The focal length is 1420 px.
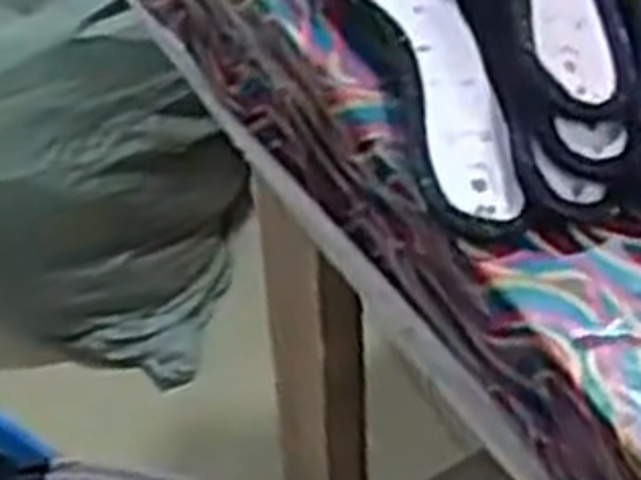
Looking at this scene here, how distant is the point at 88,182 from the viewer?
1.195 meters

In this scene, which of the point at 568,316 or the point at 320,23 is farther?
the point at 320,23

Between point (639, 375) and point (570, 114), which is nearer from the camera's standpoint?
point (639, 375)

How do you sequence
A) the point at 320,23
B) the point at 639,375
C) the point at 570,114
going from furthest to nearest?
the point at 320,23, the point at 570,114, the point at 639,375

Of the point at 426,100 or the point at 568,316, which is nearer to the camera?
the point at 568,316

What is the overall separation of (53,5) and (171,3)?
467 millimetres

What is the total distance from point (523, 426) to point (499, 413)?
0.017 metres

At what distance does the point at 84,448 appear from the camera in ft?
4.689

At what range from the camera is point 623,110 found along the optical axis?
0.515 m

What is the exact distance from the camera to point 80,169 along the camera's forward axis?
3.891ft

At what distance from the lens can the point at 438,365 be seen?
57.8 centimetres

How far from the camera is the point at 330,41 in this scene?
1.912ft

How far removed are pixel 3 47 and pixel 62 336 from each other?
11.45 inches

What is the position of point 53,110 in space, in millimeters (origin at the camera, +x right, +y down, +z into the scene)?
(-216, -105, 1147)

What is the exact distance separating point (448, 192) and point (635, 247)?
7.0cm

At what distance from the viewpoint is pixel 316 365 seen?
0.764m

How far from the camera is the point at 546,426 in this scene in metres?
0.508

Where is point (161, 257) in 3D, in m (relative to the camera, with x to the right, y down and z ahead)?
(-0.141, 0.015, 1.261)

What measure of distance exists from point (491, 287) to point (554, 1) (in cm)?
11.6

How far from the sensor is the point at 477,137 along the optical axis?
1.735 ft

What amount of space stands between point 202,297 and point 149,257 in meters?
0.068

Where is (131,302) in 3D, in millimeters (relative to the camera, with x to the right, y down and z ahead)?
(-169, 55, 1276)

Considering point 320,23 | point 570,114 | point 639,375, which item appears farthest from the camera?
point 320,23
